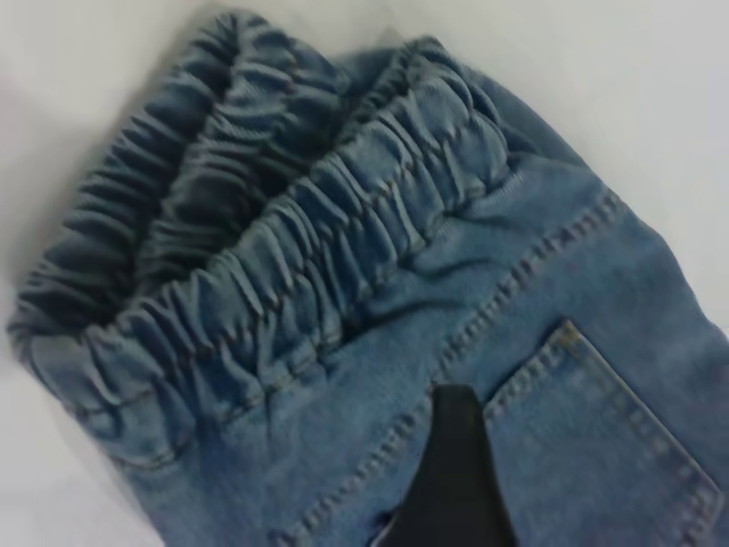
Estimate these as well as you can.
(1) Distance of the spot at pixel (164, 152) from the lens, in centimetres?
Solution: roughly 17.4 centimetres
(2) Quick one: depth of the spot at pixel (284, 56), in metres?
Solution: roughly 0.181 metres
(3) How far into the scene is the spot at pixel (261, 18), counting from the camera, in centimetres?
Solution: roughly 17.8 centimetres
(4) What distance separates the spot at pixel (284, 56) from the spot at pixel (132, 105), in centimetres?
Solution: roughly 4.0 centimetres
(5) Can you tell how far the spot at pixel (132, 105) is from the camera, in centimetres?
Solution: roughly 16.8 centimetres
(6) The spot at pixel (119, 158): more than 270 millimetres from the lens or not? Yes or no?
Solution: no
